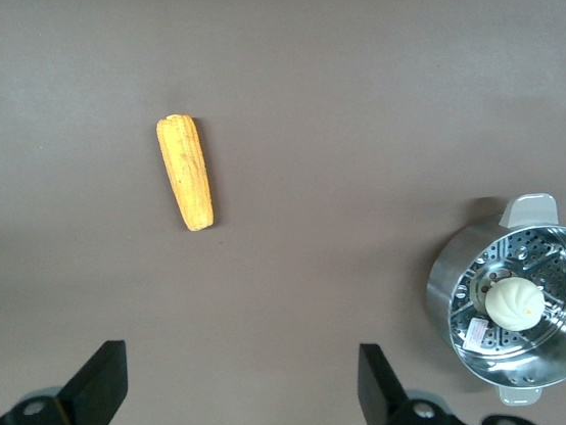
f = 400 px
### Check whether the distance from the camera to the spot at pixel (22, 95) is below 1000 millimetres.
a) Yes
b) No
a

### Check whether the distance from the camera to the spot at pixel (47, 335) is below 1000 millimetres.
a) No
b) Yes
b

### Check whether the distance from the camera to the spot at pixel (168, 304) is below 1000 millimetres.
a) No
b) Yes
b

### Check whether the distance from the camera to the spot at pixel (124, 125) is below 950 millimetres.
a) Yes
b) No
a

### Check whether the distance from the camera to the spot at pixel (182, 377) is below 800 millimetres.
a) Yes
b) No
a

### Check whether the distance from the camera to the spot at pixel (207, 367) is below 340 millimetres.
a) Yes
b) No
b

